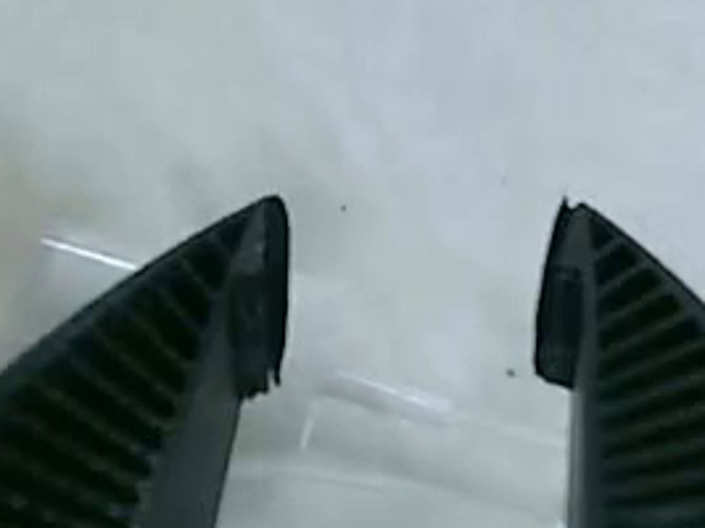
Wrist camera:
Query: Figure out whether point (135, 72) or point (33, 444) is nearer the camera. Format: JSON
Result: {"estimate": "point (33, 444)"}
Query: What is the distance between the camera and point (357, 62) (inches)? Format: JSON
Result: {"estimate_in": 7.1}
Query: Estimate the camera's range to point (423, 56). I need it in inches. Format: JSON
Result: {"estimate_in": 7.1}
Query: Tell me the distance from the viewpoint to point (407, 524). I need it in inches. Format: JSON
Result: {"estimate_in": 7.0}
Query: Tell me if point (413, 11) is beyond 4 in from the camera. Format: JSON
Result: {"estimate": true}
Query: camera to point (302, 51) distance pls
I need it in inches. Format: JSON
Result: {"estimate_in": 7.2}
